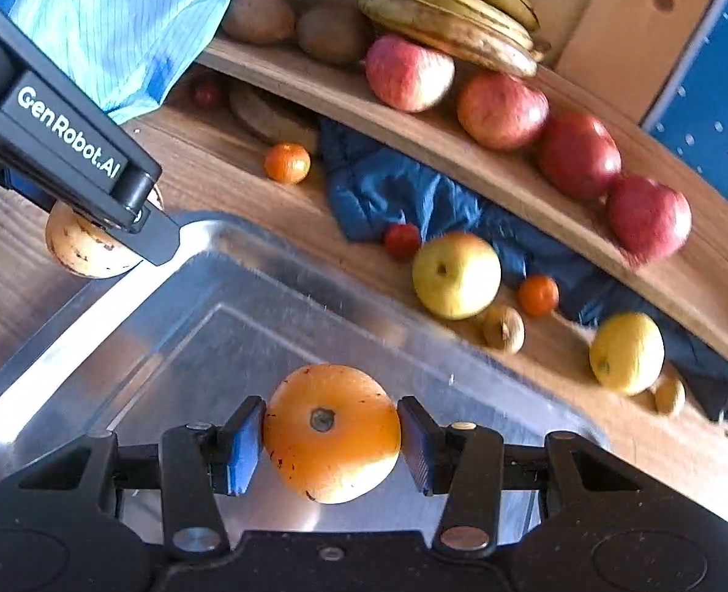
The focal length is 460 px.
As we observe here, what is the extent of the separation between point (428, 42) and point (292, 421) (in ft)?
0.882

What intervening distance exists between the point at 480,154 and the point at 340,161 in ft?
0.342

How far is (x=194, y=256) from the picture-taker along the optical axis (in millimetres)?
246

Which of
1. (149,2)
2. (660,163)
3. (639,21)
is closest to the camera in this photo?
(149,2)

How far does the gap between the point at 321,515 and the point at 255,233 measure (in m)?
0.158

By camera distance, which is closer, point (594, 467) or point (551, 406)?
point (594, 467)

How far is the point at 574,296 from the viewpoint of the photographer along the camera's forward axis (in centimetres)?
32.8

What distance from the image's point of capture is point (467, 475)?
0.243 ft

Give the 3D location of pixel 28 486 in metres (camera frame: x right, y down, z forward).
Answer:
(-0.058, 0.033, 0.059)

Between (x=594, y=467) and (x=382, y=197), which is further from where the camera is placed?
(x=382, y=197)

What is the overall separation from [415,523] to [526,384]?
10.8 centimetres

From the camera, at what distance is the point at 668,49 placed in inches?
10.94

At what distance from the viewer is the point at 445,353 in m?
0.254

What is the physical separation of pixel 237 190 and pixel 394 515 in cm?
22.9

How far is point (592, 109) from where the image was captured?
1.079 ft

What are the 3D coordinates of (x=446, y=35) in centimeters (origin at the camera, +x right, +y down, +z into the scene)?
(5.7, -17.2, 26.6)

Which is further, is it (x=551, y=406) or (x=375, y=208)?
(x=375, y=208)

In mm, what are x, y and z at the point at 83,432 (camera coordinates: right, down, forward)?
(-120, 59, 164)

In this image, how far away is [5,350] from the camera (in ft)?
0.546

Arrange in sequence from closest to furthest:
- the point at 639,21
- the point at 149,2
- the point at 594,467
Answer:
the point at 594,467 < the point at 149,2 < the point at 639,21

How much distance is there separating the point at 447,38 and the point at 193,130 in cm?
20.8

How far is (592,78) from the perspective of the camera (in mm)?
324

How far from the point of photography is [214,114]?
1.176 ft
